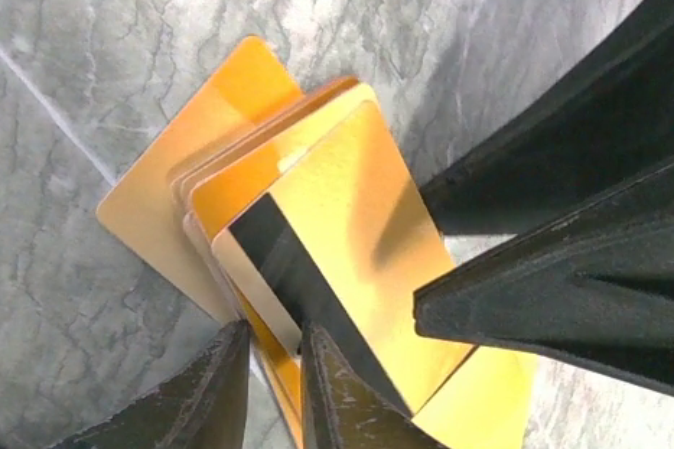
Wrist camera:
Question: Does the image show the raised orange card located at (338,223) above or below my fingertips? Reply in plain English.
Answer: In the image, the raised orange card located at (338,223) is above the fingertips.

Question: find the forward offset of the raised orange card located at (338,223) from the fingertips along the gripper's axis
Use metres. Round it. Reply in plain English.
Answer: Measured along the approach axis, the fingertips are short of the raised orange card located at (338,223) by 0.02 metres.

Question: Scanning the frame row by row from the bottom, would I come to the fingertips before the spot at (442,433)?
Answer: No.

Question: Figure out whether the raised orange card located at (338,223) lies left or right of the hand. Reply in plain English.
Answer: Relative to the end effector, the raised orange card located at (338,223) falls on the right.

